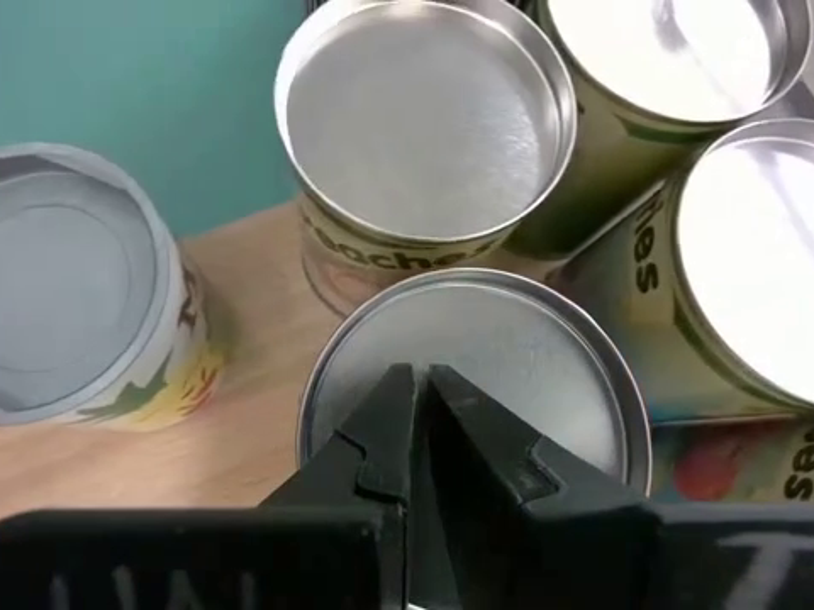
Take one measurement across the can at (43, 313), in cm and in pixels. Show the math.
True size ≈ 6.1 cm
Edges: (40, 421), (50, 145)
Size in the image = sqrt((50 - 40)^2 + (421 - 145)^2) = 276 px
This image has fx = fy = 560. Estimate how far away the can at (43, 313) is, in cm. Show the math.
Distance = focal length * true size / size in the image = 560 * 6.1 / 276 = 12.4 cm
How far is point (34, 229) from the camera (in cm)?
12.6
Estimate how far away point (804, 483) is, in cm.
11.6
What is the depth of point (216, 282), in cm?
20.2
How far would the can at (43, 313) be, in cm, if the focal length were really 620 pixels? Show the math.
Distance = focal length * true size / size in the image = 620 * 6.1 / 276 = 13.7 cm
